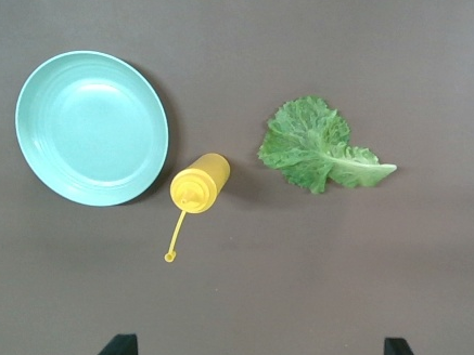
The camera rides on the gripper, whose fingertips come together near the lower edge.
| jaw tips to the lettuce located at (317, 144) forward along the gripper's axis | 15.3 in. |
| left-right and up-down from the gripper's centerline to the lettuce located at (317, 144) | Right 1.8 in, up 3.1 in. |
